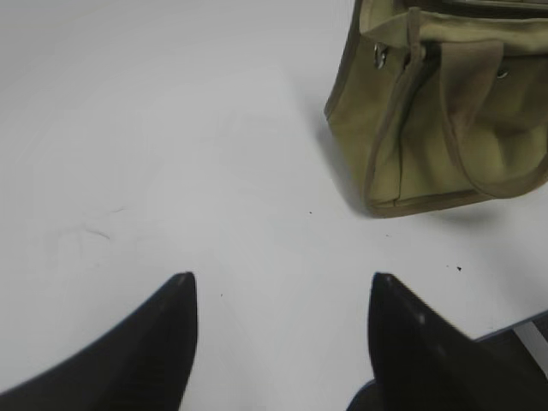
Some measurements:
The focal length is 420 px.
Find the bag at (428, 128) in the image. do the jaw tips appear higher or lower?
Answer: Lower
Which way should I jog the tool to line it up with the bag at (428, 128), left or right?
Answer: Right
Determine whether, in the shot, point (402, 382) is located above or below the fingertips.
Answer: Below
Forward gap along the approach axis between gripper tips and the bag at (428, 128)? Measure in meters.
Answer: 0.250 meters
